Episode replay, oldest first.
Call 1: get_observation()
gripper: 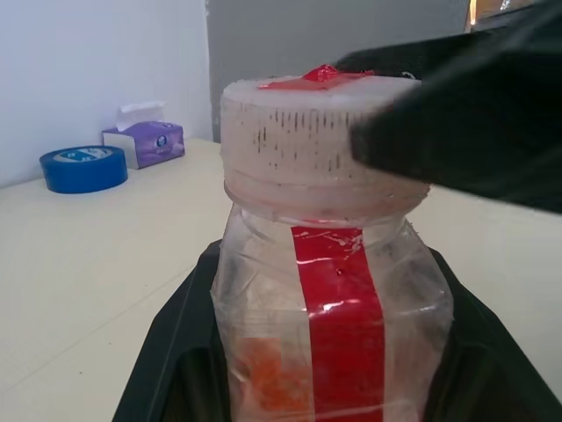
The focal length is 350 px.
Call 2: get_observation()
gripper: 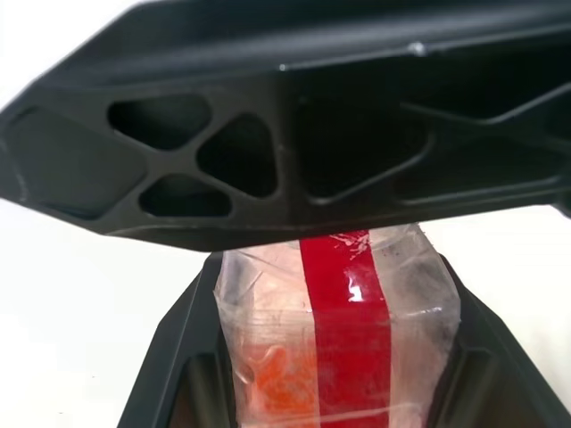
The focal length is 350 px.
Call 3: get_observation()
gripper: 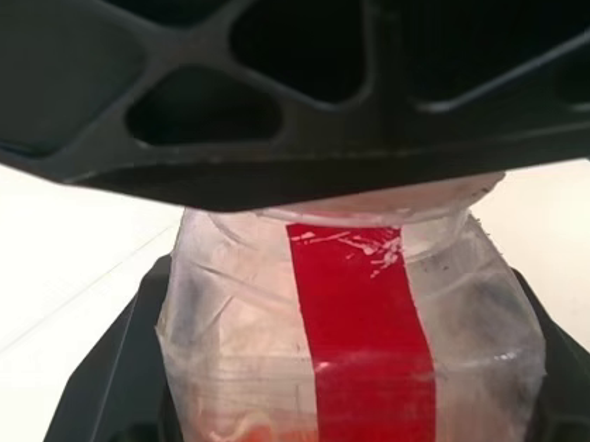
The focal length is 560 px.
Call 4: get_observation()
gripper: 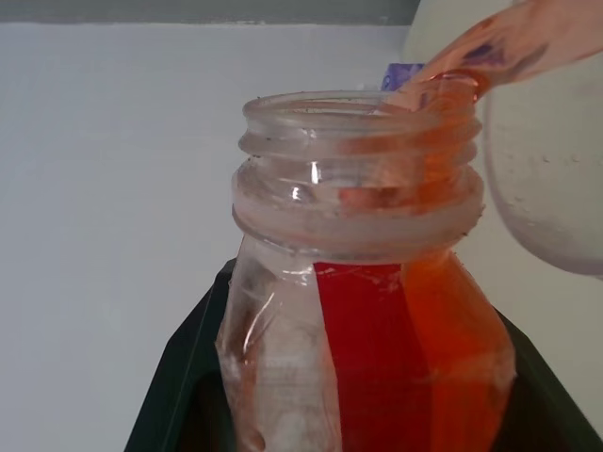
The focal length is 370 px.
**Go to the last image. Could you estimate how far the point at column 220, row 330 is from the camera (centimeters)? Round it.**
7

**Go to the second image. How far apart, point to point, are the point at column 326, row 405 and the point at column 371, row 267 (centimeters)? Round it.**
3

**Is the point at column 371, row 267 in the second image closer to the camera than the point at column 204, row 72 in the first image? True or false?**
True

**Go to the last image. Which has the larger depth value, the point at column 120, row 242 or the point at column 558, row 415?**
point at column 120, row 242

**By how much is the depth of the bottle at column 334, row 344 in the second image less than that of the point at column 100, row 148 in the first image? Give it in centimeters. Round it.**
53

